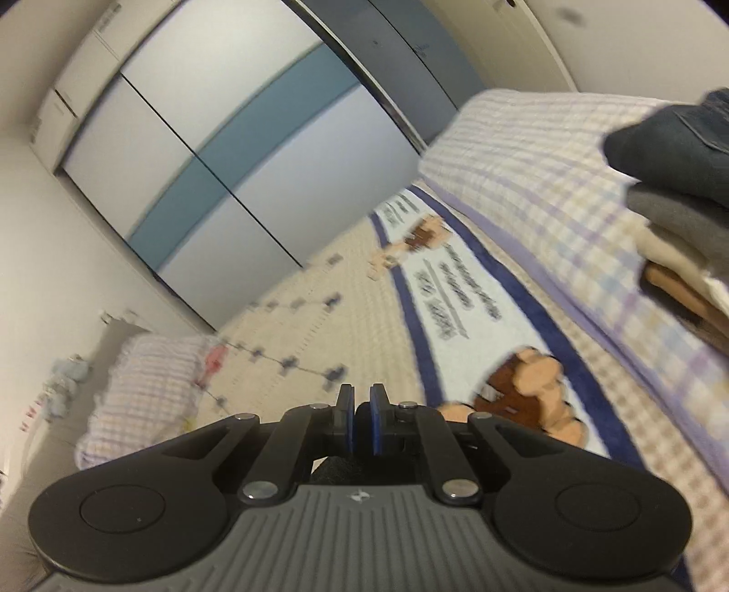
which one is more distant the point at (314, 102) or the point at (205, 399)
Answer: point at (314, 102)
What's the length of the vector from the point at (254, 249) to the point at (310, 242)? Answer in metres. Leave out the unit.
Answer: 0.32
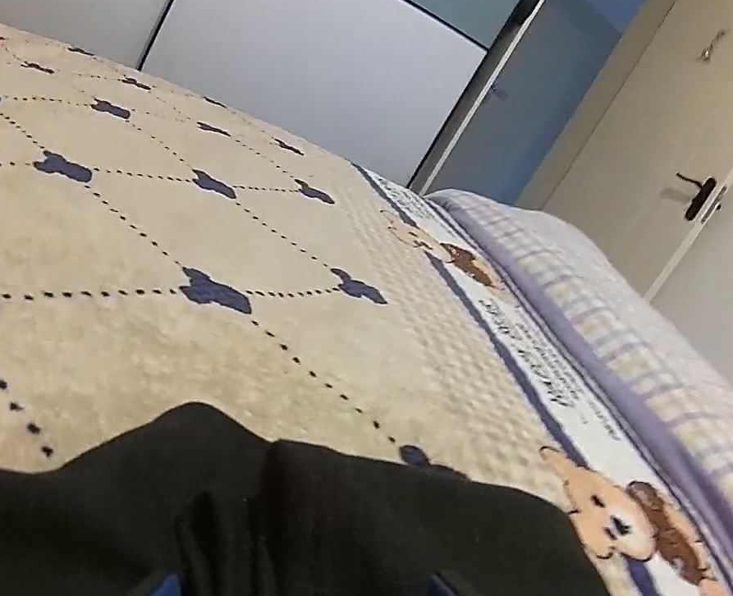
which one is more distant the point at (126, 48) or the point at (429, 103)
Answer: point at (429, 103)
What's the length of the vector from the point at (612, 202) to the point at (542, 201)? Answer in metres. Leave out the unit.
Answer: 0.43
